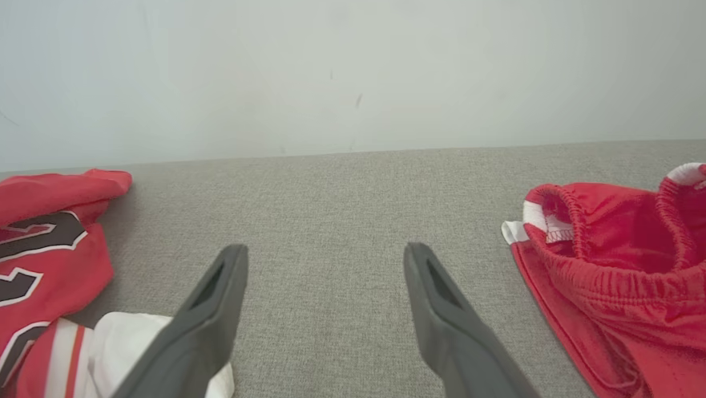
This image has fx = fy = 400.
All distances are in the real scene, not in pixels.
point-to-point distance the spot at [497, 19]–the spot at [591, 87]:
5.6 in
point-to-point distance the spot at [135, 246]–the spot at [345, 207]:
6.2 in
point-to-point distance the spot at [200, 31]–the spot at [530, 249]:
17.7 in
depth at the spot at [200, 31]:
19.0 in
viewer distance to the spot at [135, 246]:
11.0 in
